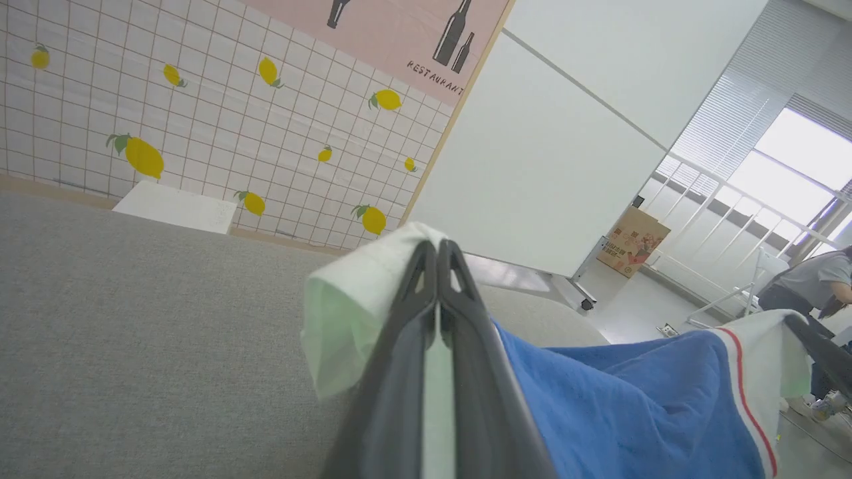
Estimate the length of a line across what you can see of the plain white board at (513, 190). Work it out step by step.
True span ≈ 79.4 cm
Edge pixels: (470, 252), (583, 92)
Span in the image = √((583 - 470)² + (252 - 92)²) = 196 px
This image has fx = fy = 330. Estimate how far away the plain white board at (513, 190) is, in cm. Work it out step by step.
Distance from the camera = focal length · true span / span in the image = 330 · 79.4 / 196 = 133.7 cm
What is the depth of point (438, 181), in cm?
125.5
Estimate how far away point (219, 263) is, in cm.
37.6
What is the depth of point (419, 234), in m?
0.103
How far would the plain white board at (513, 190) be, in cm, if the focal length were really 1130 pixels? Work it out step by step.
Distance from the camera = focal length · true span / span in the image = 1130 · 79.4 / 196 = 457.8 cm
